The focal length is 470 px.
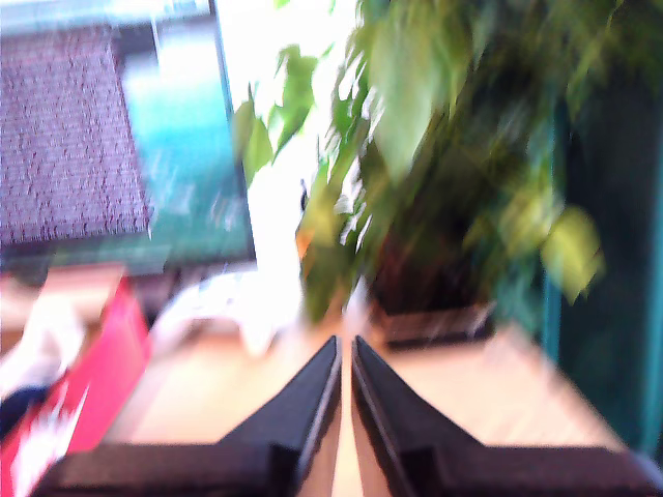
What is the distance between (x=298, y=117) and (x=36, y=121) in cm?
26.1

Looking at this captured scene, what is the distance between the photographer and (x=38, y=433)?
342mm

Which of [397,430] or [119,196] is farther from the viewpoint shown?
[119,196]

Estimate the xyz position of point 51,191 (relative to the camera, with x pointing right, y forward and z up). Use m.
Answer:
(-0.291, 0.481, 0.058)

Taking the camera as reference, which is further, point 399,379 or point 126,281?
point 126,281

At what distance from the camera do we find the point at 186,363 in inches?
21.65

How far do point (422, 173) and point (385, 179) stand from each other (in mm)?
43

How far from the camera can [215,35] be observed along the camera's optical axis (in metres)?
0.445

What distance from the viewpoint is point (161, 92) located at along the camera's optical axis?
0.458 meters

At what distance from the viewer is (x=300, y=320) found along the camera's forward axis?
2.035 feet

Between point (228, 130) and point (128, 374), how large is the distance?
271 millimetres

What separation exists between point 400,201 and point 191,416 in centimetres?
29.2

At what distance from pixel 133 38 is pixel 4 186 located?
20.2cm

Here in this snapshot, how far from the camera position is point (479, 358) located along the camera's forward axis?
50.1cm

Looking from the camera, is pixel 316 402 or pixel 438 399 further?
pixel 438 399

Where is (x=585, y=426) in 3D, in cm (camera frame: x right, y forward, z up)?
(20.8, 39.6, -14.9)

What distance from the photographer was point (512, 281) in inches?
20.87

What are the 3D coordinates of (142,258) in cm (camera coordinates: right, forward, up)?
(-20.5, 49.8, -1.0)

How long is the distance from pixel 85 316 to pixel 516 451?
52.9 centimetres

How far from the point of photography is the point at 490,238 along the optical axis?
46.6cm

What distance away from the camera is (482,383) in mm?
463

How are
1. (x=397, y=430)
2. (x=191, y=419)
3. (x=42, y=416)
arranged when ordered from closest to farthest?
1. (x=397, y=430)
2. (x=42, y=416)
3. (x=191, y=419)

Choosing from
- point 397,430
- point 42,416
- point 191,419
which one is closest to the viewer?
point 397,430
